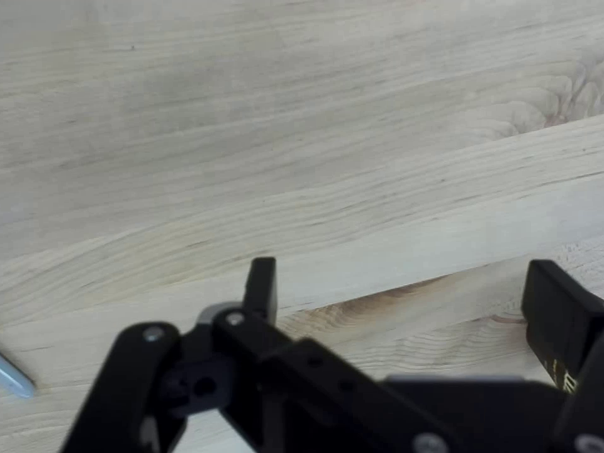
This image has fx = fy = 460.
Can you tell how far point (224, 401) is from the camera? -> 0.117 m
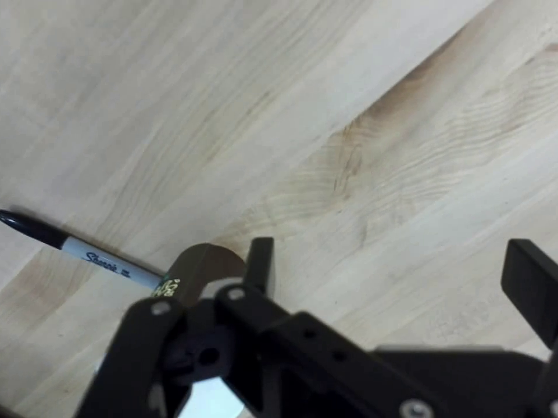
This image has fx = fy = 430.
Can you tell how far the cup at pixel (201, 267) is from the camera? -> 0.302 m
